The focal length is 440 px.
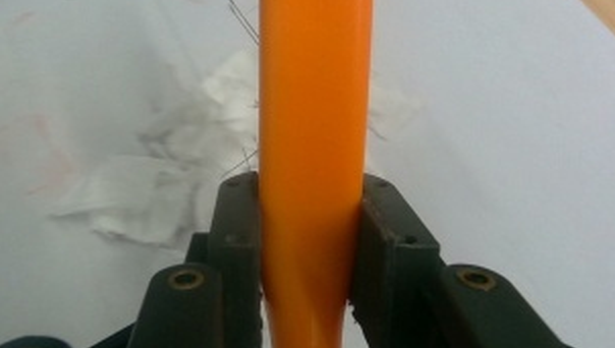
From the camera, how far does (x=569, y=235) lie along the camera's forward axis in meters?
0.265

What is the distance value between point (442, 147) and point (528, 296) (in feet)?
0.303

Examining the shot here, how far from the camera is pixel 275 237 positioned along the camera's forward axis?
0.091 metres

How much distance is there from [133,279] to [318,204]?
14.5 centimetres

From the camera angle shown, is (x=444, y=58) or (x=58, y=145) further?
(x=444, y=58)

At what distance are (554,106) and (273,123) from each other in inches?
11.00

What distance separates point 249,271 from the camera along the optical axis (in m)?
0.076

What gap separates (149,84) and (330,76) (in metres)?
0.193

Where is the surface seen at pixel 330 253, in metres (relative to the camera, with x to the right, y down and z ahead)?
(0.005, 0.016, 0.092)

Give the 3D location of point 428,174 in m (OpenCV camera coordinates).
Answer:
(0.068, 0.000, 0.261)

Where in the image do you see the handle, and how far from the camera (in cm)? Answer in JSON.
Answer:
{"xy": [312, 94], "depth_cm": 8.6}

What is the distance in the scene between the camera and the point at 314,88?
0.086 m

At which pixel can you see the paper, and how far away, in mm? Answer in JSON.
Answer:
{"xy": [137, 194], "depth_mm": 217}

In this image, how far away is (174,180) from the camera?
22.5 cm

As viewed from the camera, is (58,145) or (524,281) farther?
(524,281)

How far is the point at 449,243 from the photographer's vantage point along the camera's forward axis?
245mm

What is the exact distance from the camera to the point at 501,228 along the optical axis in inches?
10.08

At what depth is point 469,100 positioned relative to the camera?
0.294 m

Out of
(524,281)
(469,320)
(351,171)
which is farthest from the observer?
(524,281)
